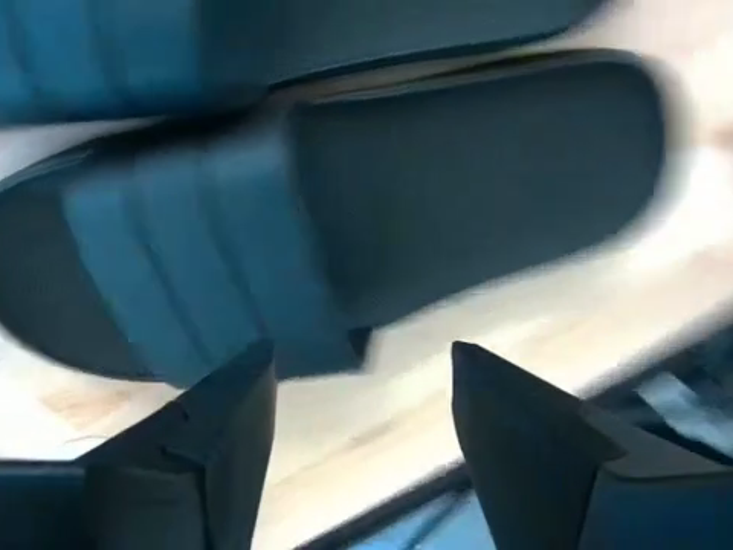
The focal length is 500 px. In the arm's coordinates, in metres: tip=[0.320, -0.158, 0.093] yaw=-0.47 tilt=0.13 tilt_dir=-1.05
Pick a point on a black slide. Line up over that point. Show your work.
Black slide: pixel (281, 226)
Spot straight below the gripper: (337, 260)
Error right in the image ≈ -0.018 m
Error up in the image ≈ 0.018 m
Image right, in the arm's axes = (cos(yaw), sin(yaw)) = (cos(-0.47), sin(-0.47)) = (0.892, -0.453)
Image up, in the arm's axes = (-sin(yaw), cos(yaw)) = (0.453, 0.892)
Move = error right × image right + error up × image up = -0.018 × (0.892, -0.453) + 0.018 × (0.453, 0.892) = (-0.008, 0.024) m
Target = tip + move = (0.320, -0.158) + (-0.008, 0.024) = (0.312, -0.134) m
Length of the move = √((-0.008)² + 0.024²) = 0.025 m
Lined up before the move (within 0.02 m)? 0.025 ≥ 0.02, so no
